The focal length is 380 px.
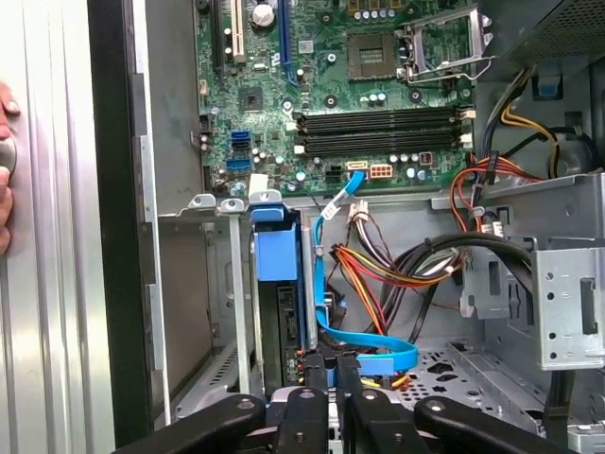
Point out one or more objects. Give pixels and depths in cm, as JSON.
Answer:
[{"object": "disk", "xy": [280, 312], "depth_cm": 20.2}]

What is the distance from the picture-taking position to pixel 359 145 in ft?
1.068

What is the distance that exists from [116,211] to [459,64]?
0.285 m

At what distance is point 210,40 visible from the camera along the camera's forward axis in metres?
0.336

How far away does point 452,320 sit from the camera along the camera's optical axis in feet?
1.127

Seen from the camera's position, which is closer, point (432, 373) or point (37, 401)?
point (432, 373)

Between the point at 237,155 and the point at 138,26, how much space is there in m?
0.153

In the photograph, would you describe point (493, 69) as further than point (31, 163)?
No

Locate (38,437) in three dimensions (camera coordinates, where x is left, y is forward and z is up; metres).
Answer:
(0.261, 0.366, -0.203)

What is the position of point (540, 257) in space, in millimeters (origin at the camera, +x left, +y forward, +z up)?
(-118, 184, -13)

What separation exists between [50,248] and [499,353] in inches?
16.71

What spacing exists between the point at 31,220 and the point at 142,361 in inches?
10.75

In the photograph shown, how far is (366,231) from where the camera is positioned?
320 mm

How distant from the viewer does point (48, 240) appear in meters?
0.367

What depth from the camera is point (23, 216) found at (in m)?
0.366

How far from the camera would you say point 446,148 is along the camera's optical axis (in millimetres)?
327

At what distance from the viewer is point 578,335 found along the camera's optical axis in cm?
18.4
